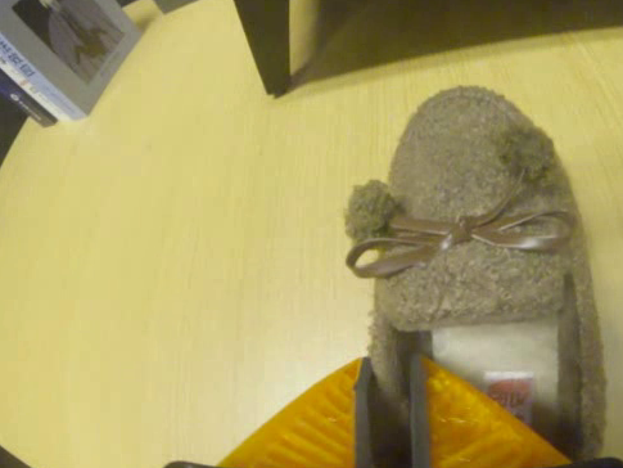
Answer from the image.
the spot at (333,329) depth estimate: 217 millimeters.
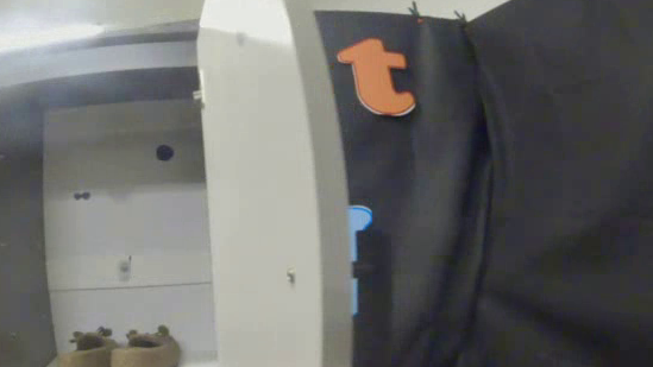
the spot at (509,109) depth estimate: 978 millimeters.
